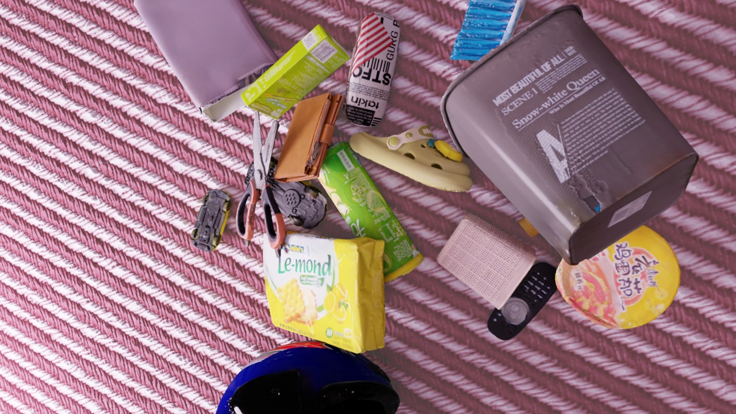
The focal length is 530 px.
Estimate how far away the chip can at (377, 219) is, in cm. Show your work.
Edge pixels: (328, 150), (408, 273)
Real span parallel to the image plane: about 22.1 cm
Span in the image = sqrt((408 - 328)^2 + (273 - 150)^2) = 147 px
Distance = focal length * real span / span in the image = 530 * 22.1 / 147 = 79.7 cm
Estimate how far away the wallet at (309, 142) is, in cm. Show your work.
Edge pixels: (322, 94), (295, 181)
Real span parallel to the image plane: about 13.4 cm
Span in the image = sqrt((322 - 295)^2 + (181 - 94)^2) = 91 px
Distance = focal length * real span / span in the image = 530 * 13.4 / 91 = 78.0 cm
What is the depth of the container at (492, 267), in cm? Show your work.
Edge pixels: (452, 233), (520, 283)
Real span parallel to the image plane: about 12.1 cm
Span in the image = sqrt((520 - 452)^2 + (283 - 233)^2) = 84 px
Distance = focal length * real span / span in the image = 530 * 12.1 / 84 = 76.3 cm
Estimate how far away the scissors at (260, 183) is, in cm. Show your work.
Edge pixels: (272, 122), (279, 253)
Real span parallel to the image plane: about 19.9 cm
Span in the image = sqrt((279 - 272)^2 + (253 - 122)^2) = 131 px
Distance = focal length * real span / span in the image = 530 * 19.9 / 131 = 80.5 cm
